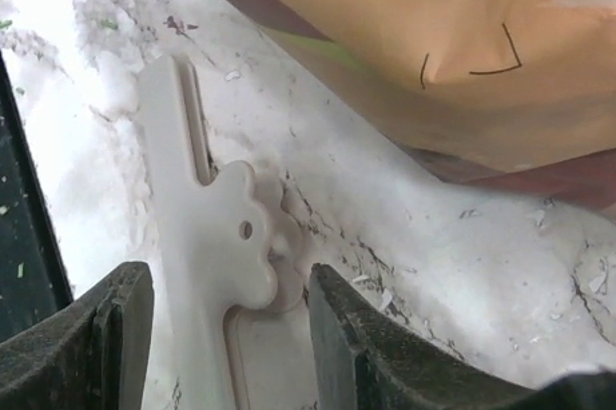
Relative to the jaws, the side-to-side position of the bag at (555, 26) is 50 mm to the right.
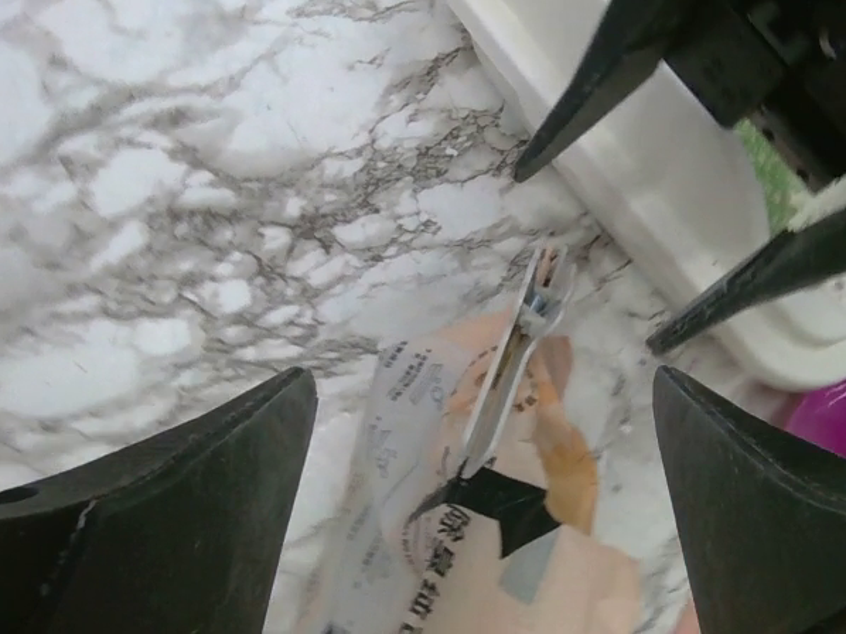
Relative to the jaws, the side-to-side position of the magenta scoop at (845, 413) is 222 mm to the right.
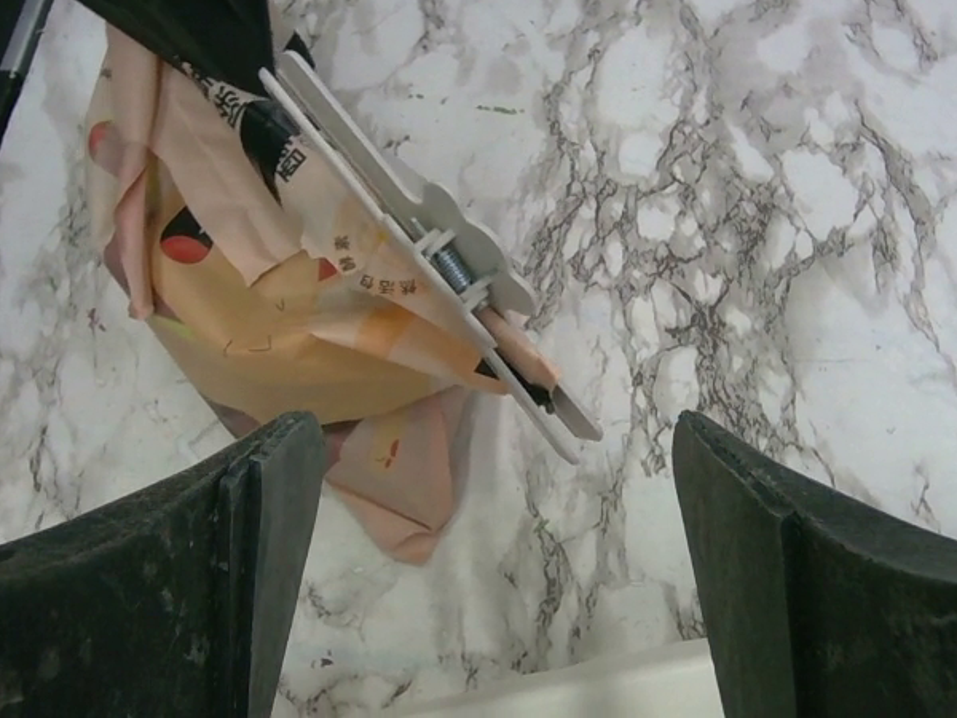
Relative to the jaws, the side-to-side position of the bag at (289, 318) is 76 mm to the left.
